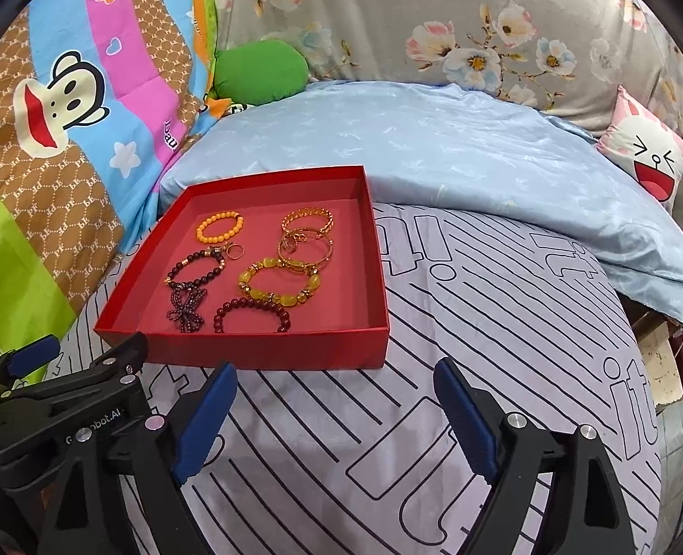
The surface at (544, 172) is it farther from camera than the surface at (328, 337)?
A) No
B) Yes
B) Yes
Can you tell how far the surface at (543, 241) is from the camera?
A) 0.194 m
B) 0.129 m
C) 0.291 m
D) 0.085 m
C) 0.291 m
Judging from the image, how far is the surface at (543, 241) from the surface at (210, 357)?
A) 0.384 m
B) 0.905 m
C) 0.590 m
D) 0.251 m
A) 0.384 m
Check: the surface at (507, 287) nearer than 0.1 m to camera?
A) No
B) Yes
A) No
